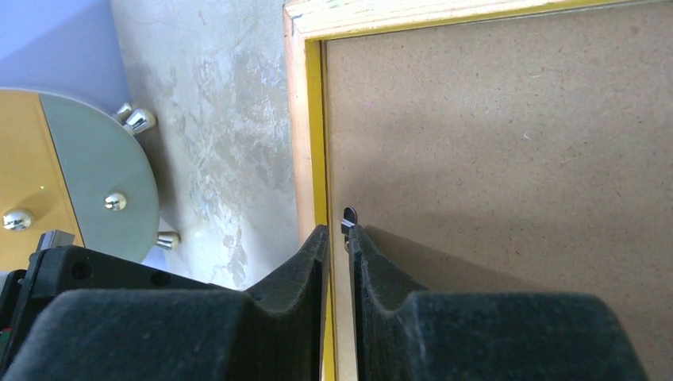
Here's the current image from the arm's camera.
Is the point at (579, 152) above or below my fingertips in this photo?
above
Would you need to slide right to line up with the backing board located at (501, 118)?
yes
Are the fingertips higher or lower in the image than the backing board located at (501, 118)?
lower
